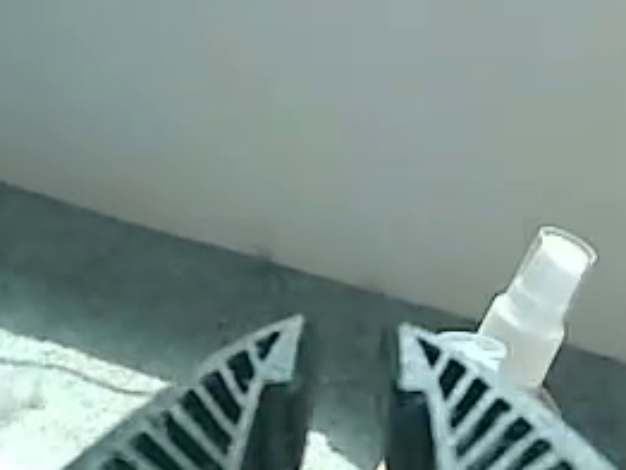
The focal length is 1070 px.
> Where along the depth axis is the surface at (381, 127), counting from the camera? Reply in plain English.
Seen from the camera, the surface at (381, 127) lies at a depth of 0.506 meters.
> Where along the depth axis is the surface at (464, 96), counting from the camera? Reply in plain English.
Seen from the camera, the surface at (464, 96) lies at a depth of 0.481 meters.
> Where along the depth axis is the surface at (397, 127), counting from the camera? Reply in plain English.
Seen from the camera, the surface at (397, 127) lies at a depth of 0.502 meters.
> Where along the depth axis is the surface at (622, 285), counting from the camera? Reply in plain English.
Seen from the camera, the surface at (622, 285) lies at a depth of 0.482 meters.
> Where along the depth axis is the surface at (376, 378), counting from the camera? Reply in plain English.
Seen from the camera, the surface at (376, 378) lies at a depth of 0.477 meters.
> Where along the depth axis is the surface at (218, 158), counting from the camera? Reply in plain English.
Seen from the camera, the surface at (218, 158) lies at a depth of 0.555 meters.
